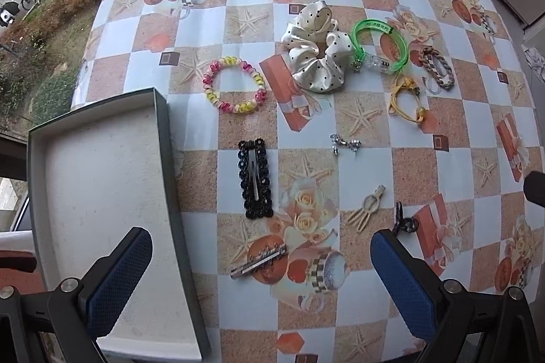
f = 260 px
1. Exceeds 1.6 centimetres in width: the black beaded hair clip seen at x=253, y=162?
Yes
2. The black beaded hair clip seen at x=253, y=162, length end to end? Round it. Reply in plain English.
Around 8 centimetres, longest side.
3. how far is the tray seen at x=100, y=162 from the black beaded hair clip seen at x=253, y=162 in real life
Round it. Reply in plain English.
Approximately 18 centimetres.
